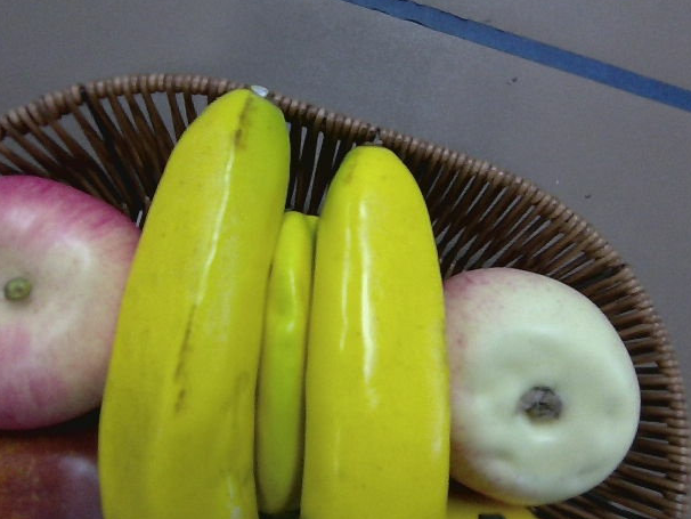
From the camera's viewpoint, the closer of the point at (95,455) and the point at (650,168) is the point at (95,455).
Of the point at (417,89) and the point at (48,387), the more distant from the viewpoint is the point at (417,89).
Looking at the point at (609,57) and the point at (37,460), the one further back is the point at (609,57).
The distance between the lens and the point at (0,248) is fifteen centimetres.
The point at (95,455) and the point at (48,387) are three centimetres apart.
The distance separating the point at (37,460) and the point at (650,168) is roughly twenty-eight centimetres.
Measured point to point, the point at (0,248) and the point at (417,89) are eighteen centimetres apart.
